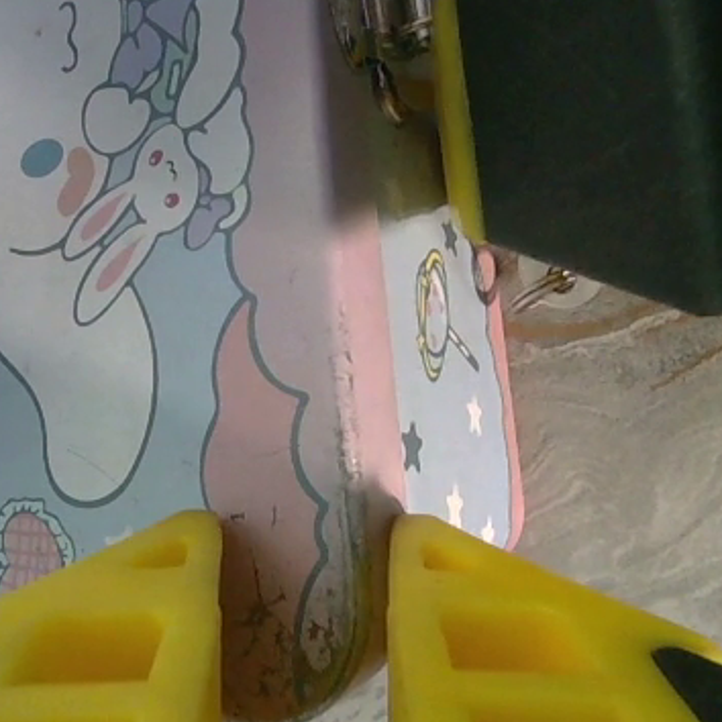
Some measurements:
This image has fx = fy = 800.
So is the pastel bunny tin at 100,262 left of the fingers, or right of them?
left
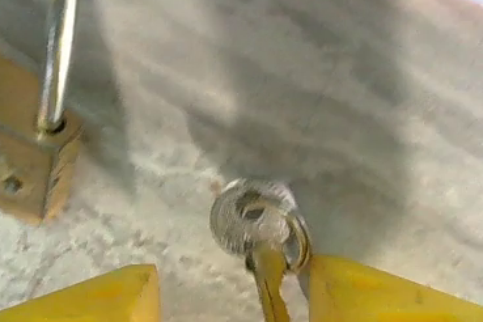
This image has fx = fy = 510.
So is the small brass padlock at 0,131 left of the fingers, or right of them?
left
